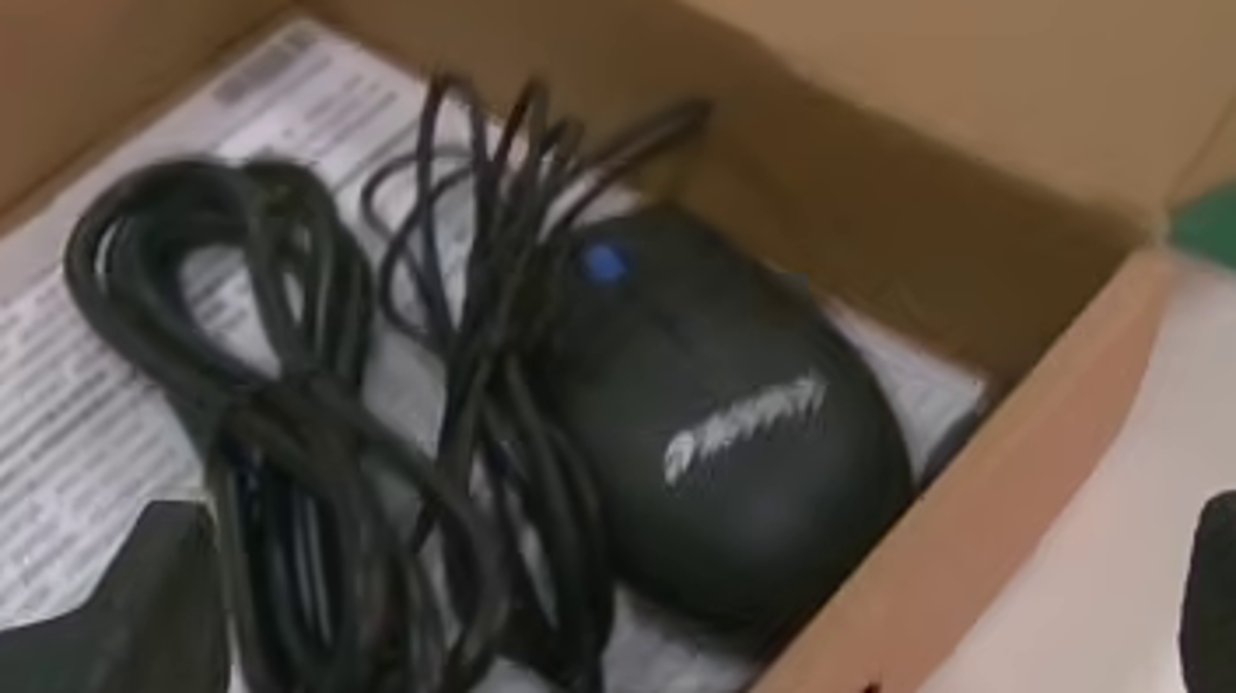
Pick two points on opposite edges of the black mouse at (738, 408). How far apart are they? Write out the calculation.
Real size ≈ 4.9 cm
Edges: (592, 470), (860, 357)
Size in the image = √((860 - 592)² + (470 - 357)²) = 291 px
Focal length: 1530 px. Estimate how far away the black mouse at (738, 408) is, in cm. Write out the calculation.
Depth = focal length · real size / size in the image = 1530 · 4.9 / 291 = 25.8 cm
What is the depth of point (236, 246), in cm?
32.1
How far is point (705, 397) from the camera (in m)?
0.246
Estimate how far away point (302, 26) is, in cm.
36.9
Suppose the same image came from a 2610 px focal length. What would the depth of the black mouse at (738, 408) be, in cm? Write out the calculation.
Depth = focal length · real size / size in the image = 2610 · 4.9 / 291 = 43.9 cm
